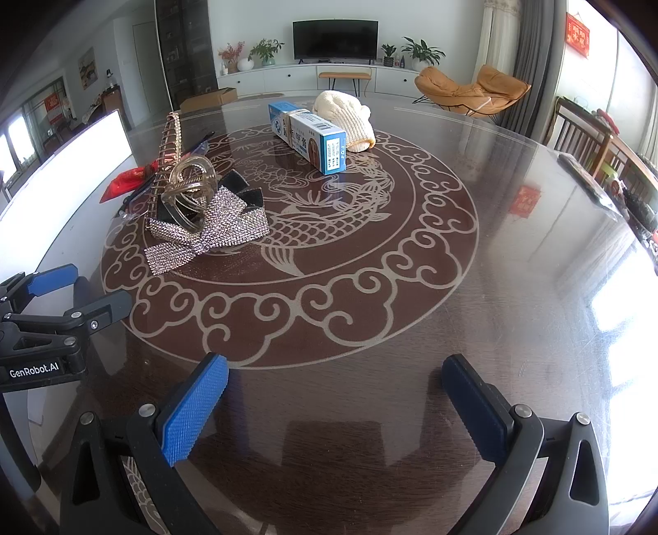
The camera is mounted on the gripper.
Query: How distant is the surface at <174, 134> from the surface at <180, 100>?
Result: 363.7 cm
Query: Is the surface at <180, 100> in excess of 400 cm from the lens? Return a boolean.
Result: false
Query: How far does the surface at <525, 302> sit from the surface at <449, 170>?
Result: 16.0 cm
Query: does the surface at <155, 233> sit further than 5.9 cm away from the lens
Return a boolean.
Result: true
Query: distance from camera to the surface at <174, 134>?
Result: 15.7 cm
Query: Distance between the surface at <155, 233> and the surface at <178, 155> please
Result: 8.6 cm
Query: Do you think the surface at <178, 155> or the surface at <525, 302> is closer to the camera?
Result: the surface at <525, 302>
